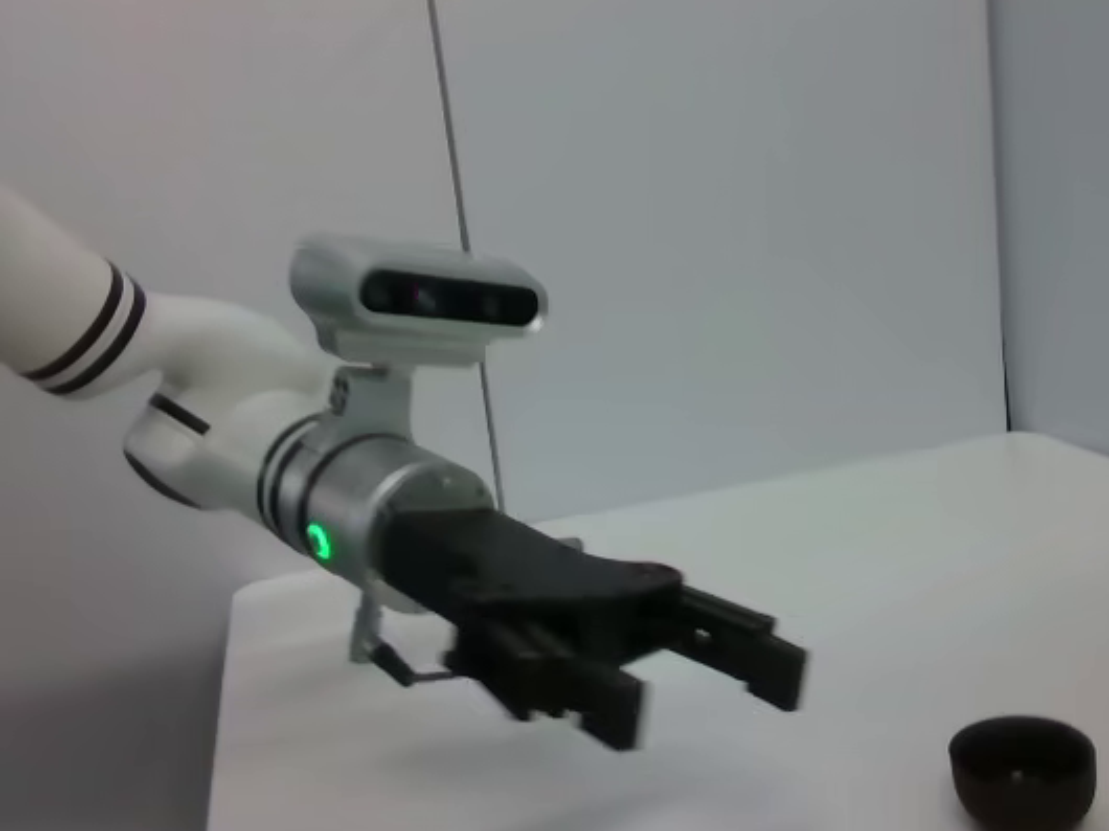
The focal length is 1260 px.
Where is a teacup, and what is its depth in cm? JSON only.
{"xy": [1024, 775], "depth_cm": 47.0}
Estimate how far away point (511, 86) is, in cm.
81.2
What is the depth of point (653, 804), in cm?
49.9
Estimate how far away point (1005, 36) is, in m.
0.912
